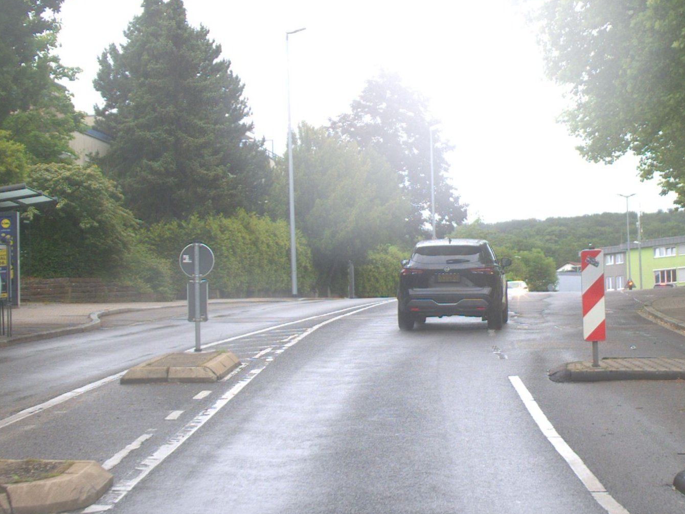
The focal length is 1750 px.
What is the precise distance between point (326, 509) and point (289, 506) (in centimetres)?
26

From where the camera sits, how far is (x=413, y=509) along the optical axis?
33.0ft

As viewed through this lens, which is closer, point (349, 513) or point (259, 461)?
point (349, 513)

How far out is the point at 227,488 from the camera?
33.6 ft

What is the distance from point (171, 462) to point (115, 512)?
2.06m

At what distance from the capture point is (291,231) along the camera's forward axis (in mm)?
74098

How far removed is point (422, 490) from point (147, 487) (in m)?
1.71

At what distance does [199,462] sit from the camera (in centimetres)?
1218

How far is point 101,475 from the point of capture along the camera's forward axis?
10393 mm

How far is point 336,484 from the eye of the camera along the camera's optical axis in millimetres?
11067

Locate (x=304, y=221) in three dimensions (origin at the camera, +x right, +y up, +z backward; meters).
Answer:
(-1.71, 1.63, -79.90)

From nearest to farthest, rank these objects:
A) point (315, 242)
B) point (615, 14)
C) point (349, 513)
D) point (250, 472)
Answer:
point (349, 513) < point (250, 472) < point (615, 14) < point (315, 242)

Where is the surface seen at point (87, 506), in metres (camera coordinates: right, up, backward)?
(-1.46, -1.42, -10.04)

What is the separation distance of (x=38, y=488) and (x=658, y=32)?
117 ft

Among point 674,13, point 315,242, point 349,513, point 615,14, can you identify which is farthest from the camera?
point 315,242

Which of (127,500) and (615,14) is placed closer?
(127,500)

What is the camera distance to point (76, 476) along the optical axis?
1019cm

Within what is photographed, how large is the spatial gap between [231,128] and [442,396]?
1953 inches

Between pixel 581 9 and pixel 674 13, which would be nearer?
pixel 674 13

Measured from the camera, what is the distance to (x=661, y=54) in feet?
127

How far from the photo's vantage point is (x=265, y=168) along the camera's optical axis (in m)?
77.7

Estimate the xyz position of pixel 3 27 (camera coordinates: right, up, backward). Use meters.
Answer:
(-6.29, 4.23, -32.57)

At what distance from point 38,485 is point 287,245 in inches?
2444
